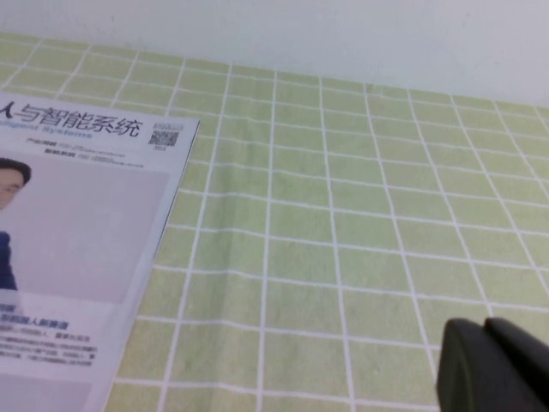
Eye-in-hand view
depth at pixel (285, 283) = 32.6cm
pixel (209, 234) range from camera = 35.1cm
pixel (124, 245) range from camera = 32.9cm
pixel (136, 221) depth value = 34.8cm
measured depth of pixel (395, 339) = 30.3cm
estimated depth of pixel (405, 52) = 55.5cm
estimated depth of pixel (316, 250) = 35.4cm
